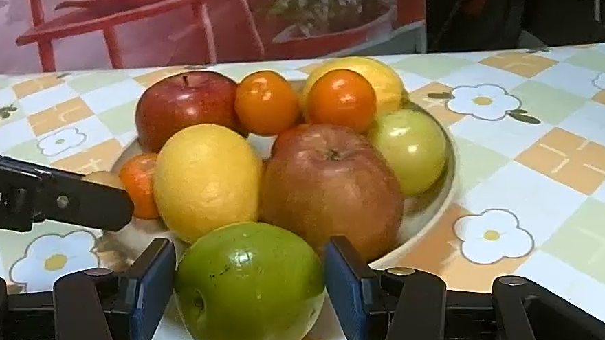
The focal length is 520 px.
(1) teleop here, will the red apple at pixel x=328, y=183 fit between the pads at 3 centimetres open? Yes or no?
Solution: no
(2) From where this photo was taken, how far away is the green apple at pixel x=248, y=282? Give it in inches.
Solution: 5.2 inches
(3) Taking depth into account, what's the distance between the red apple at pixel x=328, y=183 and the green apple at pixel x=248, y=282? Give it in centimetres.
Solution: 8.1 centimetres
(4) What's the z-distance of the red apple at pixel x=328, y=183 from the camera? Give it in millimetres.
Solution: 205 millimetres
